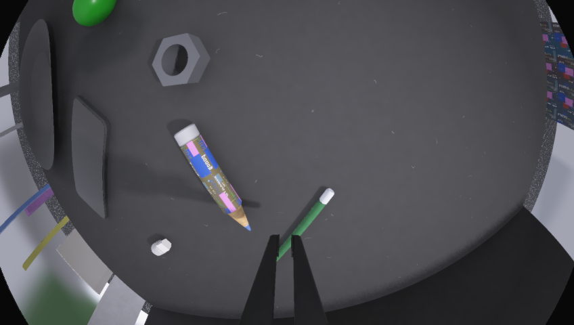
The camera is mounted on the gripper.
camera range to the phone at (91,154) ... 125 mm.
the pen at (307,220) camera distance ... 151 mm.
dist the marker at (210,173) to the nut at (170,55) ... 87 mm.
measured depth of the plug at (161,247) ... 167 mm.
camera range to the marker at (210,173) ... 123 mm.
the nut at (170,55) observed depth ... 96 mm.
